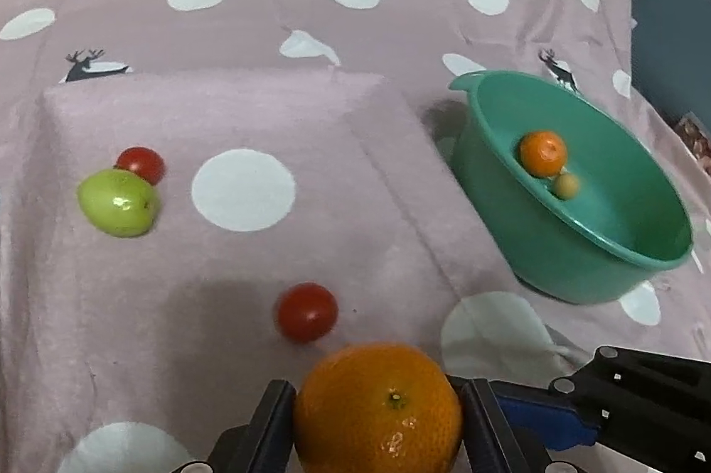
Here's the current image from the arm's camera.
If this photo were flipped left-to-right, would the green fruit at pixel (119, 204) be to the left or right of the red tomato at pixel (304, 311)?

right

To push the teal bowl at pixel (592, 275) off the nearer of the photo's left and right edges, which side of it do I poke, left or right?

left

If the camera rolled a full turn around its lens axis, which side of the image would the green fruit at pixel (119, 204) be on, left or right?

left

